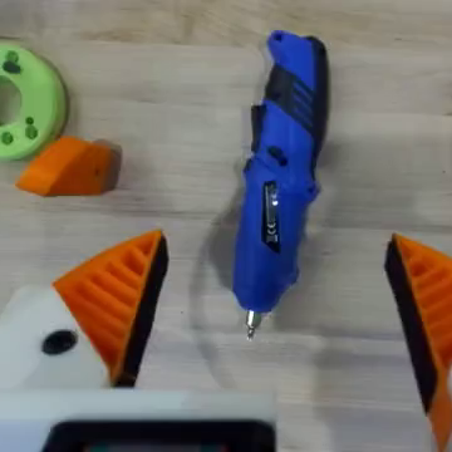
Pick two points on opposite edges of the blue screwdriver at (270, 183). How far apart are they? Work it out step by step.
True size ≈ 5.4 cm
Opposite edges: (244, 180), (317, 190)
Size in the image = sqrt((317 - 244)^2 + (190 - 180)^2) = 74 px
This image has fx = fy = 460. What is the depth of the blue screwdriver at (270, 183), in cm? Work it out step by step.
Depth = focal length * true size / size in the image = 460 * 5.4 / 74 = 33.6 cm
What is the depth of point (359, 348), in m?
0.370
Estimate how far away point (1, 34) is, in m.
0.363
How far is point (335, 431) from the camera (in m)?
0.375
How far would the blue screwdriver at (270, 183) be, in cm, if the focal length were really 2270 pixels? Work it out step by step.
Depth = focal length * true size / size in the image = 2270 * 5.4 / 74 = 165.6 cm
